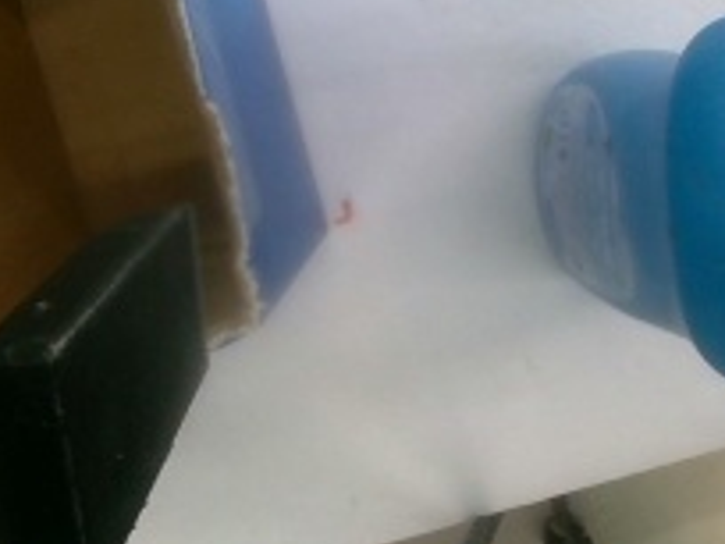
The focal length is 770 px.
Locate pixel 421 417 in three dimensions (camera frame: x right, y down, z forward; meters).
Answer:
(0.026, 0.062, 0.337)

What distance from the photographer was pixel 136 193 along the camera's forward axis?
1.044ft

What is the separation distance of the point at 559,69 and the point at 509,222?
6.6cm

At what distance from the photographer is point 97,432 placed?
0.256 ft

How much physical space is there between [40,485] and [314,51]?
0.852 ft

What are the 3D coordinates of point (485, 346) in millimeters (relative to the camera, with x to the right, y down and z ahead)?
(53, 32, 330)

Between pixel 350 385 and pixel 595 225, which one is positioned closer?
pixel 595 225

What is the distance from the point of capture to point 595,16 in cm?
30.4

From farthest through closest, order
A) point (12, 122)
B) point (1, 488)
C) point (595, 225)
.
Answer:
point (12, 122)
point (595, 225)
point (1, 488)

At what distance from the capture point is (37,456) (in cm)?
7.2

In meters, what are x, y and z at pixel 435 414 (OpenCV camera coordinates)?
(0.032, 0.061, 0.336)

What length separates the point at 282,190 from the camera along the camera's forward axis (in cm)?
23.2

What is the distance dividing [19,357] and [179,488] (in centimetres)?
29.3

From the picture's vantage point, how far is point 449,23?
0.306m

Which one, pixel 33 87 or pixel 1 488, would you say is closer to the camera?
pixel 1 488

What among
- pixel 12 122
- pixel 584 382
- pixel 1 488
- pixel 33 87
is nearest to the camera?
pixel 1 488

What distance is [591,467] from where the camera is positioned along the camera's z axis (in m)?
0.340

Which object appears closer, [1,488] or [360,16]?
[1,488]

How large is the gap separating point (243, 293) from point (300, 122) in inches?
6.54

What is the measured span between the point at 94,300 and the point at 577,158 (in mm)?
196

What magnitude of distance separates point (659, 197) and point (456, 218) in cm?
15.2

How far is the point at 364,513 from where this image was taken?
0.346 m

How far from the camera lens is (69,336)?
2.85 inches
